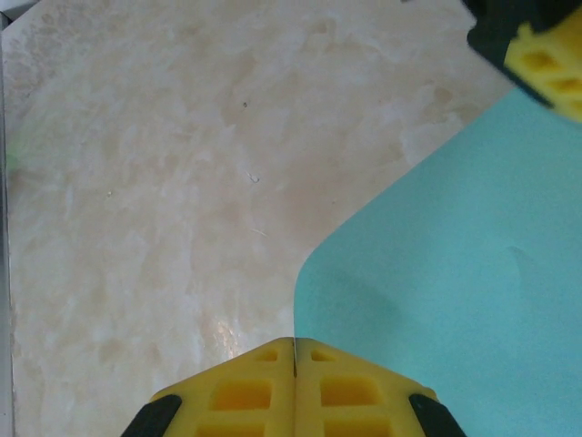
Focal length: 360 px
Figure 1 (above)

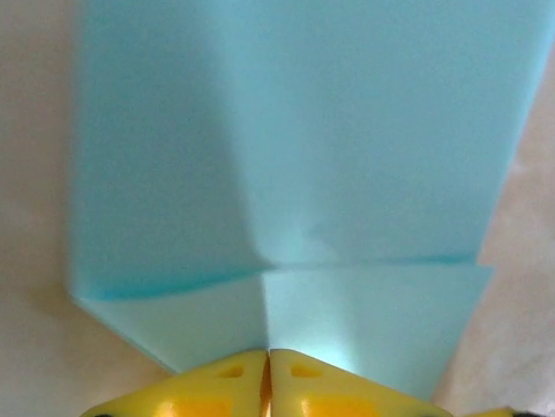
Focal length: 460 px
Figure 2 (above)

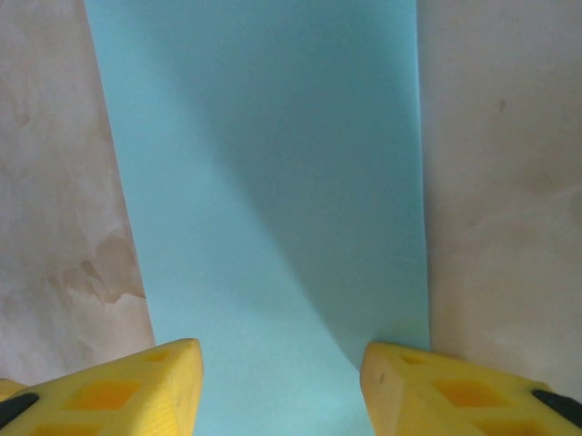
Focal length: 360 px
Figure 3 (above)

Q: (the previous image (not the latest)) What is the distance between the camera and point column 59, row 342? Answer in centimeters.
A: about 6.9 cm
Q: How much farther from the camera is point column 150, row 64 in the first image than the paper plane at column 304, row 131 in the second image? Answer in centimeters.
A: 20.3 cm
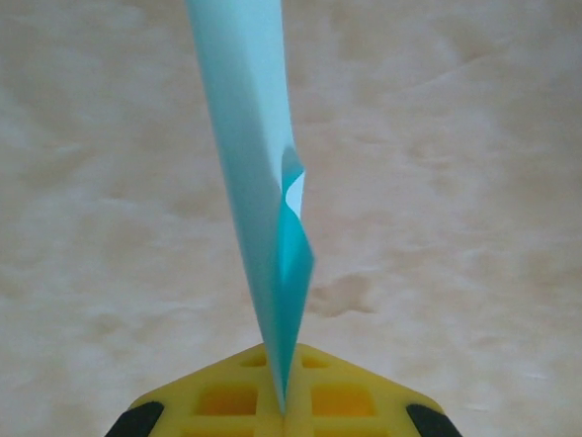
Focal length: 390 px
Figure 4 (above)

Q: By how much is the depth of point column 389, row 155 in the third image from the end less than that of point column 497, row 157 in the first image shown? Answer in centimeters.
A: 5.1 cm
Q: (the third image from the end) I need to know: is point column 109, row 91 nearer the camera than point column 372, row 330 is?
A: yes
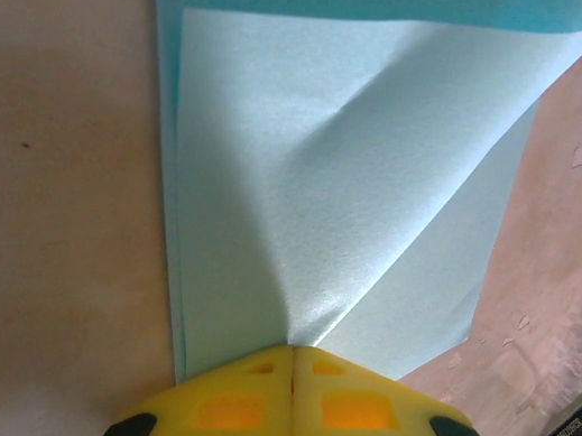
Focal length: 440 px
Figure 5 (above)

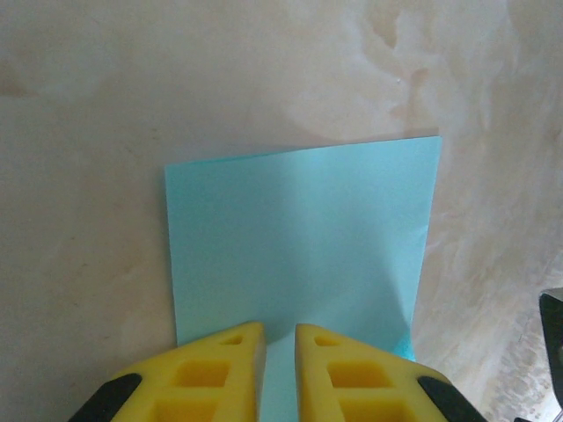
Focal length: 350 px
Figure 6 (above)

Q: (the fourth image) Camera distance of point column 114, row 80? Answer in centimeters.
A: about 22.8 cm
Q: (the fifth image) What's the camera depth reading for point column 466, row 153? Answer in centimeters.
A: about 9.8 cm
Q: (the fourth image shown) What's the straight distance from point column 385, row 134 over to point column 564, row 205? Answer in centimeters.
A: about 15.3 cm
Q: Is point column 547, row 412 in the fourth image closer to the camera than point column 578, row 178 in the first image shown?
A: no
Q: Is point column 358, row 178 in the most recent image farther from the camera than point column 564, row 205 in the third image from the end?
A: no
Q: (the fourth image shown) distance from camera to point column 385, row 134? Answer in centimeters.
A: about 26.4 cm
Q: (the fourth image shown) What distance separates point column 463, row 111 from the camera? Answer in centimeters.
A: about 27.7 cm
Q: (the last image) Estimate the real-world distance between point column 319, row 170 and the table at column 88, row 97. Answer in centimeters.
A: about 5.5 cm
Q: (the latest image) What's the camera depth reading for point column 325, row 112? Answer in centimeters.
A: about 8.6 cm
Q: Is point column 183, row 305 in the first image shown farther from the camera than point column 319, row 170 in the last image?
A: yes
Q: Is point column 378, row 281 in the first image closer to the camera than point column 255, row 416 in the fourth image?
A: no
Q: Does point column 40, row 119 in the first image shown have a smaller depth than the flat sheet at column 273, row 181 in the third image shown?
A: no
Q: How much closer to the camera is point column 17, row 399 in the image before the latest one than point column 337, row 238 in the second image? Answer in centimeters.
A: 3.1 cm
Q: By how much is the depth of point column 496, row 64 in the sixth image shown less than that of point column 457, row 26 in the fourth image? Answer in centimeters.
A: 14.7 cm
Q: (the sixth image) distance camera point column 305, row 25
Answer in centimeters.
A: about 7.6 cm
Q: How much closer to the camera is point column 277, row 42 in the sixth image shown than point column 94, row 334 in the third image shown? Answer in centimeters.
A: 9.0 cm
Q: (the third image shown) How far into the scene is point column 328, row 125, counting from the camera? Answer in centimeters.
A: about 8.0 cm
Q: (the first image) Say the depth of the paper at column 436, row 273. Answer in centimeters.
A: about 13.5 cm
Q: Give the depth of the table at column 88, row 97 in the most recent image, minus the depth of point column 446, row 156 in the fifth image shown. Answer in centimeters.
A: -3.8 cm
